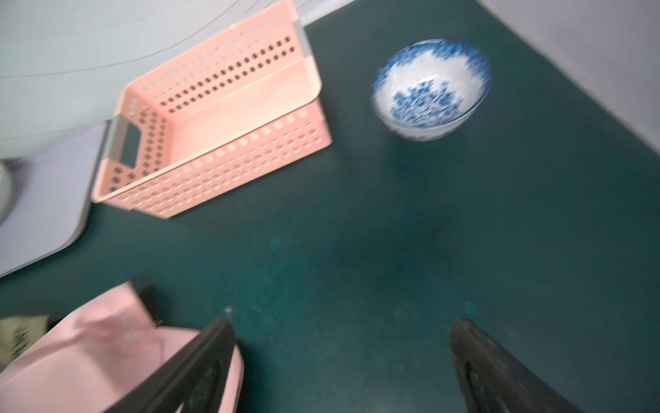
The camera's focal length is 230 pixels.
viewer distance to point (473,96):
247 millimetres
viewer distance to point (488,236):
226 millimetres
viewer distance to point (107,112):
499 millimetres
viewer distance to point (185,59):
377 millimetres
viewer distance to point (499,159):
254 millimetres
viewer distance to point (127,279):
310 millimetres
point (81,212) range from camera:
381 millimetres
point (185,59) / point (499,159) distance:
477 millimetres
